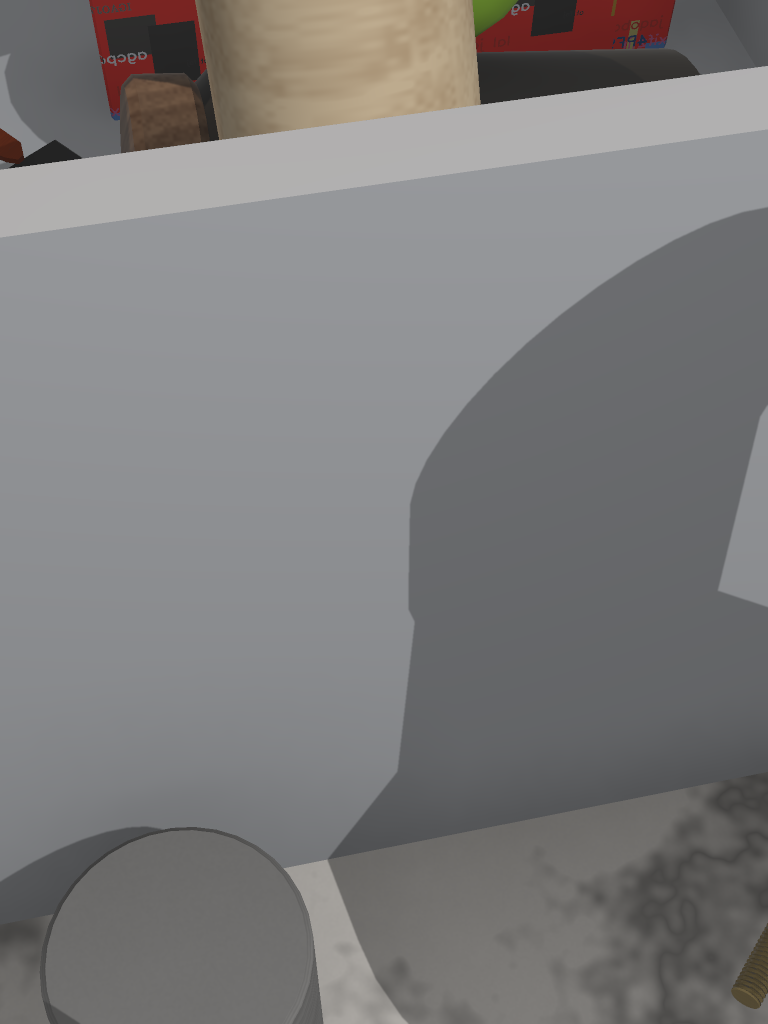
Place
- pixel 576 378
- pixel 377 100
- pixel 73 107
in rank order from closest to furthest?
pixel 576 378 < pixel 377 100 < pixel 73 107

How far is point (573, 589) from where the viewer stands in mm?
224

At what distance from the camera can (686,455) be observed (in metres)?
0.20

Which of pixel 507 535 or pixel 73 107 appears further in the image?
pixel 73 107

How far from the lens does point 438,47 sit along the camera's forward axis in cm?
24.0

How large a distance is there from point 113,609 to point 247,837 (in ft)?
0.27

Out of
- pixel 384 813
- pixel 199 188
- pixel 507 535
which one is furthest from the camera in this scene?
pixel 384 813

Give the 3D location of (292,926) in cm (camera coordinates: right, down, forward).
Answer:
(-1.5, 6.7, 22.9)

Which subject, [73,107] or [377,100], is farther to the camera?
[73,107]

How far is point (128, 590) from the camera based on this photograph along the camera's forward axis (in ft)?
0.66

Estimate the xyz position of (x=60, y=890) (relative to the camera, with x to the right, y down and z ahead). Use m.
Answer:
(-0.062, 0.072, 0.271)

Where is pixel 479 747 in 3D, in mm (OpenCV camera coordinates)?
(17, 43, 260)

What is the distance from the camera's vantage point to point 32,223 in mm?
148

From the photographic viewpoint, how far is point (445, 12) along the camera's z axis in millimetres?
239

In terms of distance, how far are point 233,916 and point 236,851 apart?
1.1 centimetres

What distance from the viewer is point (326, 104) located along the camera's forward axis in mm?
238

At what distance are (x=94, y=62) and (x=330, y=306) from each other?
31.1cm

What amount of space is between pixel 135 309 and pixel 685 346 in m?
0.07

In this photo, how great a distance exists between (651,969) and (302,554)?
0.12m

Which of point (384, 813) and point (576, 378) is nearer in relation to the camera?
point (576, 378)

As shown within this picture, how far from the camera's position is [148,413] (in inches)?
6.77

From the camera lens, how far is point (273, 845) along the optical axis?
27.5 cm
